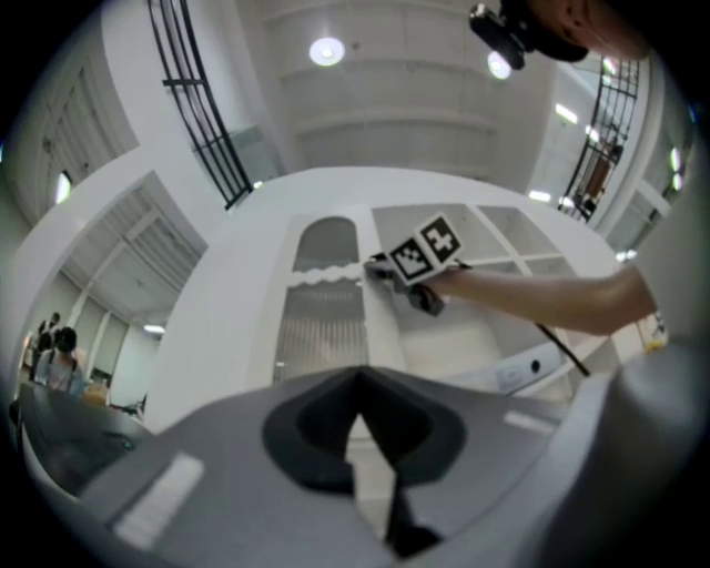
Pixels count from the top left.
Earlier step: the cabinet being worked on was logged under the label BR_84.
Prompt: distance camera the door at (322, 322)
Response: 32.6 cm

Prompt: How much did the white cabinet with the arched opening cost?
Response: Can't tell from the photo.

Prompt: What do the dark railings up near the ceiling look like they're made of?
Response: They appear to be made of black-painted metal.

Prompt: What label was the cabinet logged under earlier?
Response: The cabinet was logged under the label BR_84.

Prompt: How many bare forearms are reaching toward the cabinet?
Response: One.

